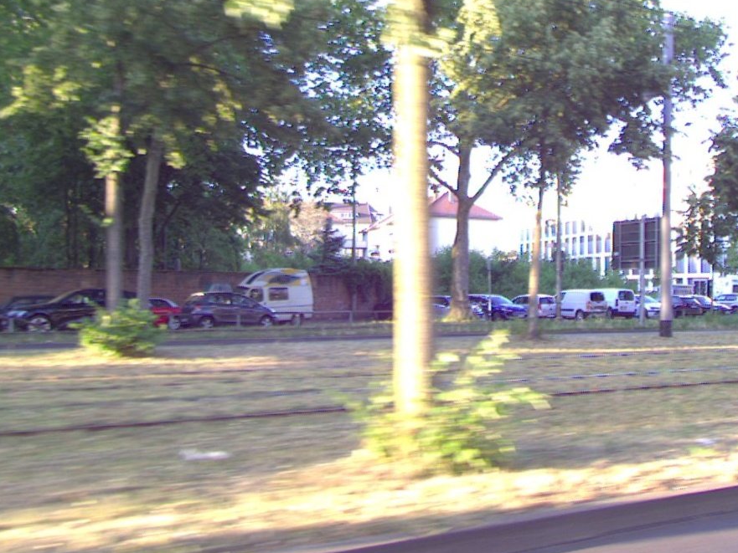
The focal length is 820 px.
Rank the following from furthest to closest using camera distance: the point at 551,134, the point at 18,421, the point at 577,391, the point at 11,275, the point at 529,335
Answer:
the point at 11,275, the point at 529,335, the point at 551,134, the point at 577,391, the point at 18,421

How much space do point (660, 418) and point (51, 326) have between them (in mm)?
21074

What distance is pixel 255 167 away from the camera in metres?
37.8

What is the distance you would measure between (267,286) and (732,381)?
94.7ft

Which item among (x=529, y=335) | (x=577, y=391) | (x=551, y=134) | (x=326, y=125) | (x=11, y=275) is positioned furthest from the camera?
(x=11, y=275)

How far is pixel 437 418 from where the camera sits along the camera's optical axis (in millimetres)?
5730

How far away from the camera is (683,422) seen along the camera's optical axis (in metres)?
8.25

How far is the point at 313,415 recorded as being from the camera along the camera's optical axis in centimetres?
866

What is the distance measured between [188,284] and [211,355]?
2527cm

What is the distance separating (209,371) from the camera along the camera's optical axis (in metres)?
12.8

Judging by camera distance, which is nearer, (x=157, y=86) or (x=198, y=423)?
(x=198, y=423)

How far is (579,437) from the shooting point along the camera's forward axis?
734 cm

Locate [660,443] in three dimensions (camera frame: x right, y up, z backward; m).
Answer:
(2.46, -1.36, -6.85)

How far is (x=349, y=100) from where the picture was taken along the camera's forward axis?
3558cm

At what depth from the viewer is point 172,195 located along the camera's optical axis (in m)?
37.5

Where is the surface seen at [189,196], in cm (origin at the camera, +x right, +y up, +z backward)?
(-796, 343, -3712)

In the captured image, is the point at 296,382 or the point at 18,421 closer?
the point at 18,421

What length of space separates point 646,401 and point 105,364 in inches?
347

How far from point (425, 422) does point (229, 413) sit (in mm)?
3474

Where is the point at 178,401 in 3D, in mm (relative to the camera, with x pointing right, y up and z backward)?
(-2170, -1378, -9580)

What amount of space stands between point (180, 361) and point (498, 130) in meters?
9.30

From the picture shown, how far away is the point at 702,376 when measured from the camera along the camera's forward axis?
12.3 metres
